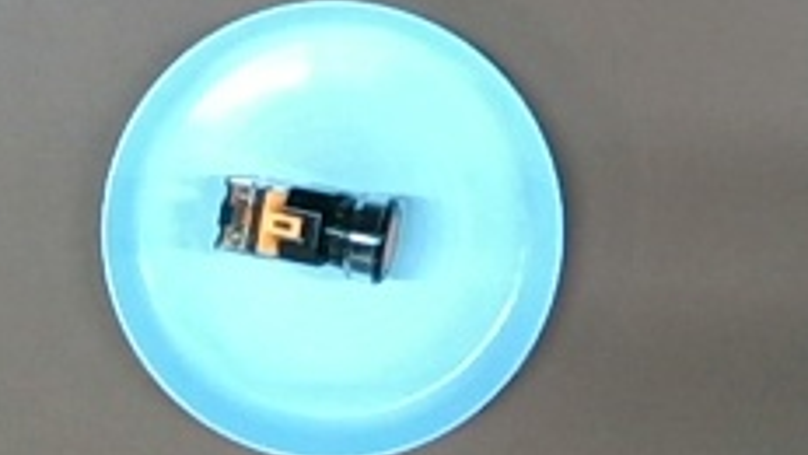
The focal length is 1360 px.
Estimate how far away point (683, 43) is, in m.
0.563
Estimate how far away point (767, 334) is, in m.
0.562
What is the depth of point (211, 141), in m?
0.556
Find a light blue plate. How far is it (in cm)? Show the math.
Location: (351, 96)
Edge pixels: (103, 231), (561, 231)
Size in pixels = 561 − 103 = 458 px
True size ≈ 18.5 cm
Depth = focal length × true size ÷ size in pixels = 1360 × 18.5 ÷ 458 = 54.9 cm
